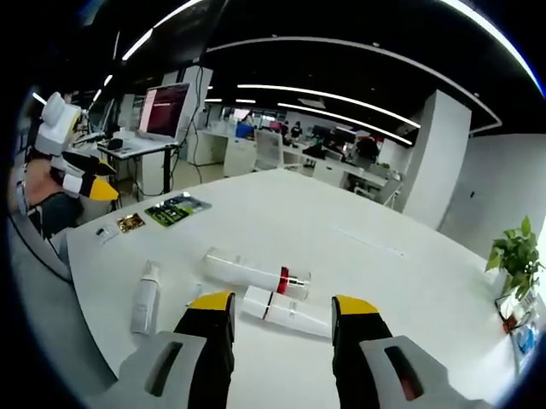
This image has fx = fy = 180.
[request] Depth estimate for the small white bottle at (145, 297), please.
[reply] 15.5 centimeters
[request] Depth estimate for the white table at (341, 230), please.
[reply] 53.1 centimeters
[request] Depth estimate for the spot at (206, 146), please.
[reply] 314.6 centimeters
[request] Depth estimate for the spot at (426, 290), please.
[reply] 32.5 centimeters
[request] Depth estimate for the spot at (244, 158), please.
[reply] 272.5 centimeters
